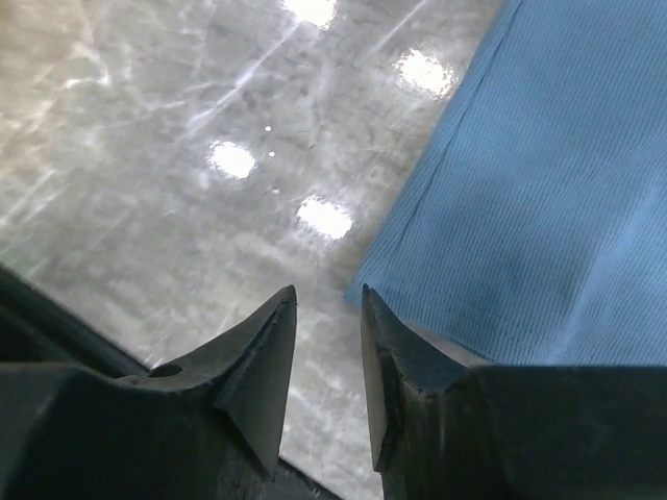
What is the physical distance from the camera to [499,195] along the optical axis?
0.161 metres

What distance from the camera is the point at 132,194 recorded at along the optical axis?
194 millimetres

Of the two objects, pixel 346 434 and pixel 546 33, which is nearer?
pixel 546 33

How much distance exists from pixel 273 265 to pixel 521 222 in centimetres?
10.7

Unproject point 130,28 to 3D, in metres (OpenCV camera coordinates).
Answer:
(-0.092, -0.096, 0.177)

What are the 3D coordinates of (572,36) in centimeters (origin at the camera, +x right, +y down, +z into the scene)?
(8.3, -7.6, 14.5)

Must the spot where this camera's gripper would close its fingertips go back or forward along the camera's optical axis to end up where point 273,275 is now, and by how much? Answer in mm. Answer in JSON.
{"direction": "forward", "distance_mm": 39}

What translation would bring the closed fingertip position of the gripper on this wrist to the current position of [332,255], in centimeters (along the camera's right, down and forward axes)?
(0.1, -1.5, 3.1)

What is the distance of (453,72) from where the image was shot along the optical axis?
15.6cm

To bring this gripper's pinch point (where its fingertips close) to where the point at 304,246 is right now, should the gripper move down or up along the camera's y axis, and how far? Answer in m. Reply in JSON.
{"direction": "up", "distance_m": 0.019}

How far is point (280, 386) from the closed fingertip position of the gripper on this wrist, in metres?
0.037

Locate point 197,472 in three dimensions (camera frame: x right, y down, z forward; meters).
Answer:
(-0.022, 0.035, 0.063)

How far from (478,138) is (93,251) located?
190 millimetres

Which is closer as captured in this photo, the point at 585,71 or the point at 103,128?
the point at 585,71

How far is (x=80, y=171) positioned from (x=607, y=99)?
0.229 m

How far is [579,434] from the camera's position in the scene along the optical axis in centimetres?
3.0

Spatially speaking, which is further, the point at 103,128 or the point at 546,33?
the point at 103,128

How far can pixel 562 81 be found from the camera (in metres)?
0.149

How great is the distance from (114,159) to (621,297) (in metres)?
0.229

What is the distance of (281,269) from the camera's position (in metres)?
0.187

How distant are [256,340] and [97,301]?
0.516 ft

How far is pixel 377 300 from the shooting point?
0.130 meters

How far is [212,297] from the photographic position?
197 mm

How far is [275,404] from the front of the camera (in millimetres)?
117

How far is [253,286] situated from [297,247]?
30 mm
